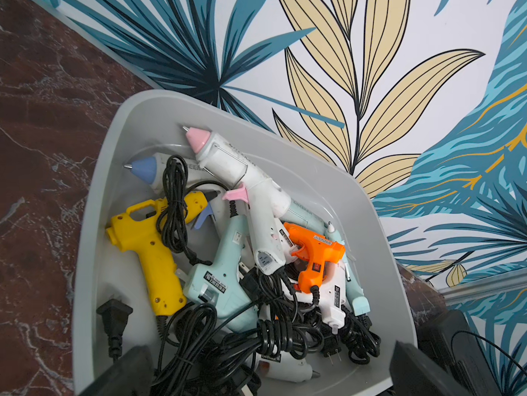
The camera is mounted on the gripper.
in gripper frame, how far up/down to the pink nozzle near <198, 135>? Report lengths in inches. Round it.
Up: 1 in.
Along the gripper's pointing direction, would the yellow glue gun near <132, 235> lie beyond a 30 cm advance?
No.
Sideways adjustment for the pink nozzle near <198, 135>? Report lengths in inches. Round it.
Left: 3 in.
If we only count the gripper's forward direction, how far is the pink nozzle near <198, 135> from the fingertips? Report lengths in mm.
247 mm.
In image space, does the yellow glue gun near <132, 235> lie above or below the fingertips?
Above.
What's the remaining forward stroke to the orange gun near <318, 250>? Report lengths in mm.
236 mm.
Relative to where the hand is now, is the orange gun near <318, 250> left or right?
Right.
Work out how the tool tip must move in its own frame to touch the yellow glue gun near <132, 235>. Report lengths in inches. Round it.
Left: 5 in, down: 2 in, forward: 6 in.
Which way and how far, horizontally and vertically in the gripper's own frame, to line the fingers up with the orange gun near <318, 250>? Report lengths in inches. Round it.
Right: 3 in, down: 5 in.
